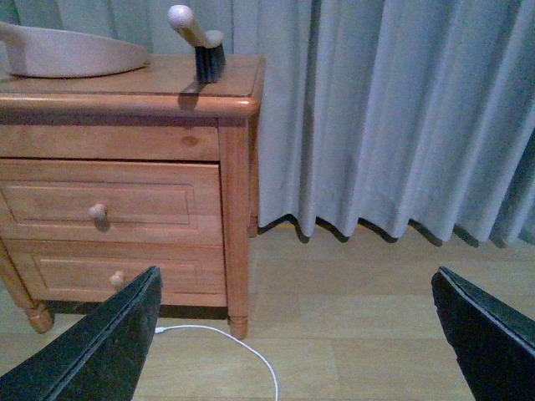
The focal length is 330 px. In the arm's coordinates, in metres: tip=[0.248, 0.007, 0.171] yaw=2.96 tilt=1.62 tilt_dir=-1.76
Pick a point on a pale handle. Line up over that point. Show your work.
Pale handle: at (180, 17)
Going straight down, the gripper lands: below the picture
Error right in the picture ≈ -0.096 m
Error up in the picture ≈ 0.317 m
Picture right, in the arm's axes = (cos(yaw), sin(yaw)) = (cos(2.96), sin(2.96)) = (-0.984, 0.181)
Picture up, in the arm's axes = (-sin(yaw), cos(yaw)) = (-0.181, -0.984)
Move = error right × picture right + error up × picture up = -0.096 × (-0.984, 0.181) + 0.317 × (-0.181, -0.984) = (0.037, -0.329) m
Target = tip + move = (0.248, 0.007) + (0.037, -0.329) = (0.285, -0.322) m
Distance to move = √(0.037² + (-0.329)²) = 0.331 m
Lined up to begin with (within 0.02 m)? 0.331 ≥ 0.02, so no
